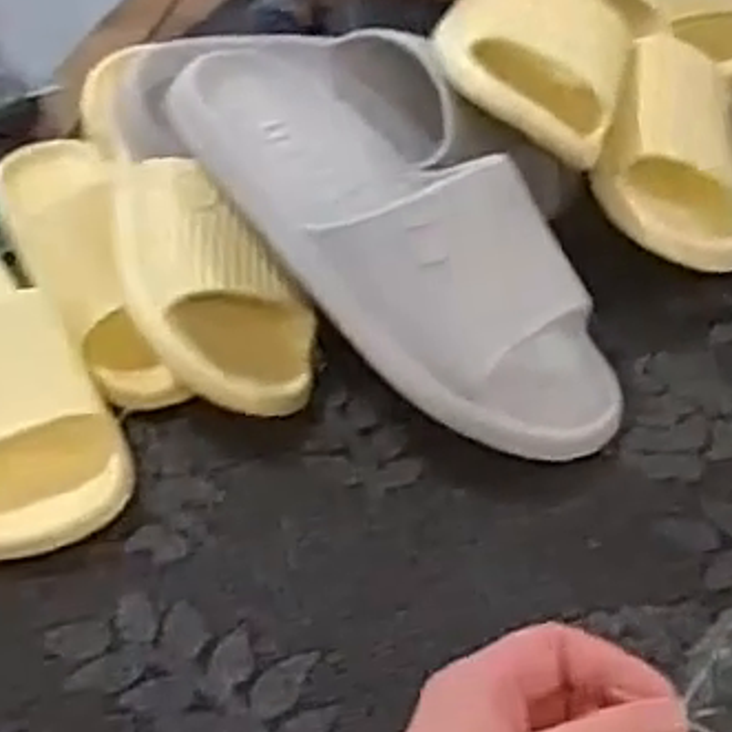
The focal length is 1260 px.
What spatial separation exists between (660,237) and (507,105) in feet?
0.40

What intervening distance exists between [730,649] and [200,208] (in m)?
0.33

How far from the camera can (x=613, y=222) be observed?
699 millimetres

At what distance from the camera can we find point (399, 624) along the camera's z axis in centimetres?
55.3

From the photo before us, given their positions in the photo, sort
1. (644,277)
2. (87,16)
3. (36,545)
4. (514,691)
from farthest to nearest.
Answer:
(87,16) → (644,277) → (36,545) → (514,691)

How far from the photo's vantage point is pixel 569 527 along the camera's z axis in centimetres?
60.1

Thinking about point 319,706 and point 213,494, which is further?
point 213,494

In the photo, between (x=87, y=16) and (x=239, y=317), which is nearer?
(x=239, y=317)

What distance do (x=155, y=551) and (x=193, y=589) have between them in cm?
3.0

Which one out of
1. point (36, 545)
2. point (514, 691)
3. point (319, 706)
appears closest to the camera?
point (514, 691)

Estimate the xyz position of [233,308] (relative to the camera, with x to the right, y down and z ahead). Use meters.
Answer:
(-0.067, -0.029, 0.636)

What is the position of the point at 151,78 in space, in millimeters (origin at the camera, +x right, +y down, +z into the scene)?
(-114, -153, 659)

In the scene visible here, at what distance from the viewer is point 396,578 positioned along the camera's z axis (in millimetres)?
573

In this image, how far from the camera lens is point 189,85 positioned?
0.65 meters

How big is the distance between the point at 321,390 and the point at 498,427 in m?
0.11

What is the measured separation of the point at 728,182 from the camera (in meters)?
0.72

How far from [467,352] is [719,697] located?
187 millimetres

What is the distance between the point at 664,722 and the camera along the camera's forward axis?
16.05 inches

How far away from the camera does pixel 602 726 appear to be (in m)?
0.40

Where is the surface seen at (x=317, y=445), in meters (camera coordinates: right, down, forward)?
(-0.024, 0.039, 0.640)

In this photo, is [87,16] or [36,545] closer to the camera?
[36,545]

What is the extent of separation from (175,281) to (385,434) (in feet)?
0.43

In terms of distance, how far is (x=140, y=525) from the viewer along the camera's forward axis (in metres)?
0.60
